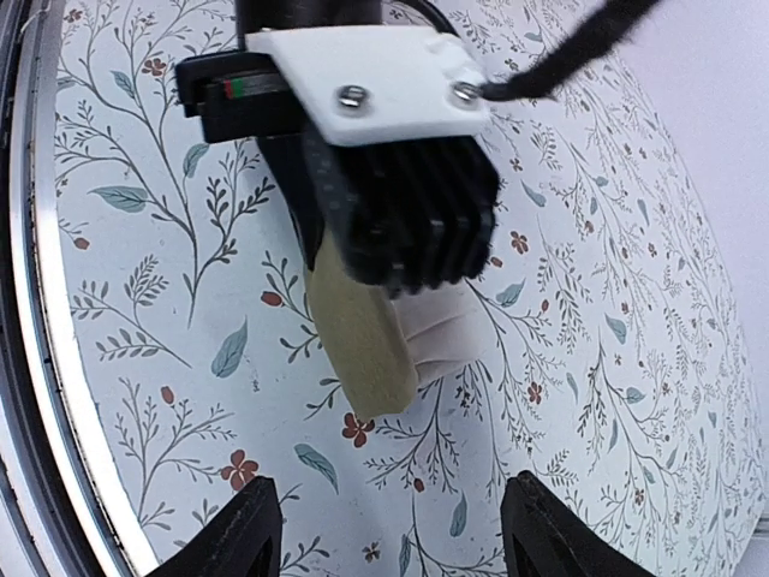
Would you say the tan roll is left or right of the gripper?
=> The tan roll is positioned to the gripper's left.
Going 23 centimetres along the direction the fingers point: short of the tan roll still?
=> no
